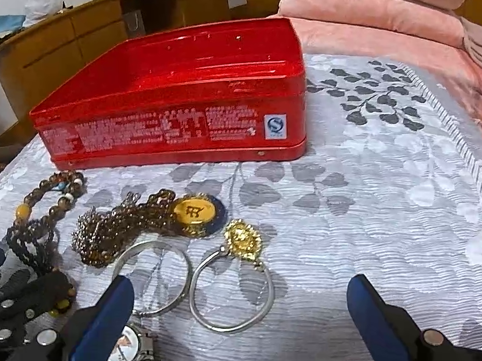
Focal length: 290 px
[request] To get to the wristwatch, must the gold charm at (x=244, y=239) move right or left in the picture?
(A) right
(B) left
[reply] B
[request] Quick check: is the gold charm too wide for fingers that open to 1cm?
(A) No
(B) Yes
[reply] B
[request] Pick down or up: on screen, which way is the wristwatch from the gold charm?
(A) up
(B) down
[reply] B
